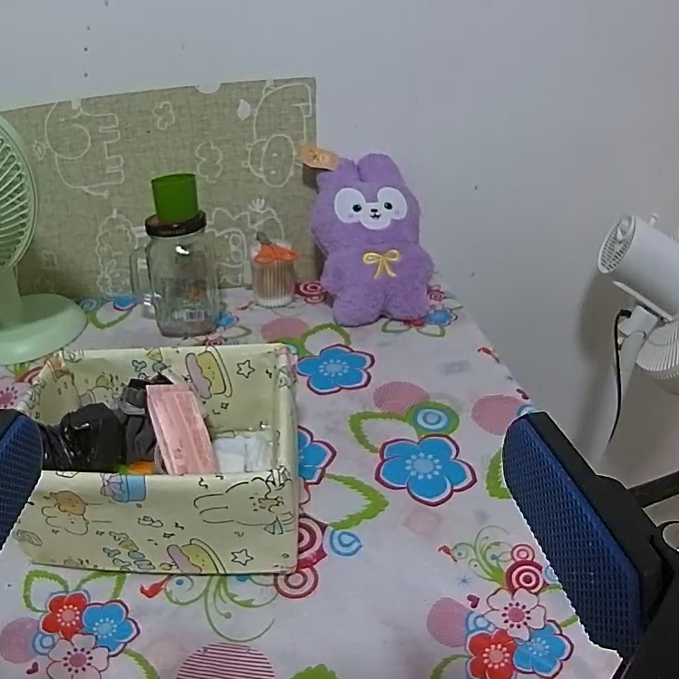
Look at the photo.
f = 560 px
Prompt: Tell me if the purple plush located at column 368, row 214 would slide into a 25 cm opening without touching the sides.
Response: Yes.

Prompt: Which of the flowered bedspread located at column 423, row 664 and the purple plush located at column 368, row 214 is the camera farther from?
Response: The purple plush.

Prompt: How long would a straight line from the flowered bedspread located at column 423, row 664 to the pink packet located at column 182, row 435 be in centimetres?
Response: 21.7 cm.

